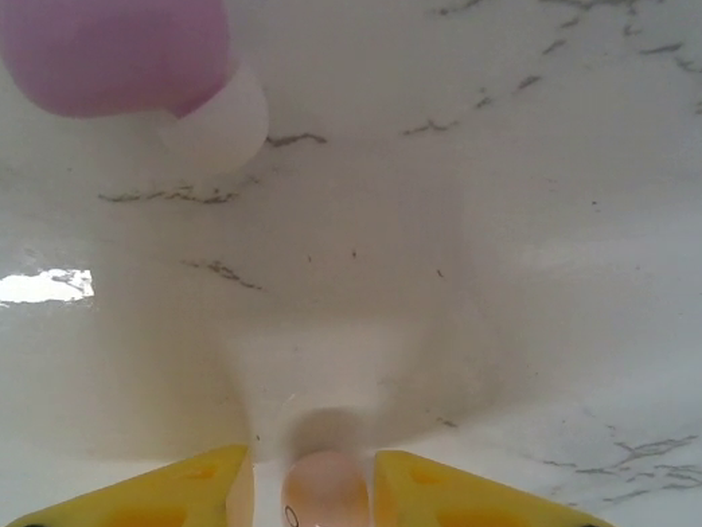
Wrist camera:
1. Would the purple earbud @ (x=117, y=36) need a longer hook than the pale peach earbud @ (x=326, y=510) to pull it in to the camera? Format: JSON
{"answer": "no"}
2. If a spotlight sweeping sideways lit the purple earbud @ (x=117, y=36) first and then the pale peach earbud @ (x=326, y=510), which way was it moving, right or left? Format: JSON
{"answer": "right"}
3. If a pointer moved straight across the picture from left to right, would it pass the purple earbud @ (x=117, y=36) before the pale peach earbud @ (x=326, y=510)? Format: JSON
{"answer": "yes"}
